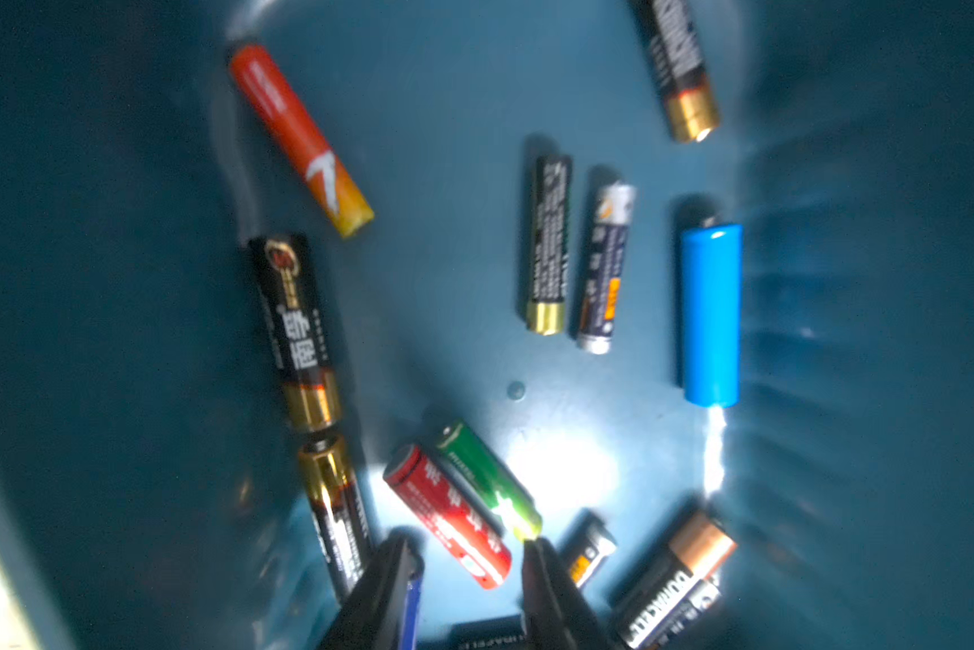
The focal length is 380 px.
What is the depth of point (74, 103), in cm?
6.3
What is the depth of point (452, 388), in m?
0.11
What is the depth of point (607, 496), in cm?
12.7
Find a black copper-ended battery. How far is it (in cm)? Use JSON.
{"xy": [278, 253], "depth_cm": 9.5}
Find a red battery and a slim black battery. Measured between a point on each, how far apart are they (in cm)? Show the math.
Red battery: pixel (437, 501), depth ≈ 10.8 cm
Slim black battery: pixel (554, 166), depth ≈ 9.7 cm
Gap across the image ≈ 9.0 cm
Depth gap = 10.8 - 9.7 = 1.1 cm
Total distance = sqrt(gap across the image^2 + depth gap^2) = sqrt(9.0^2 + 1.1^2) = 9.1 cm
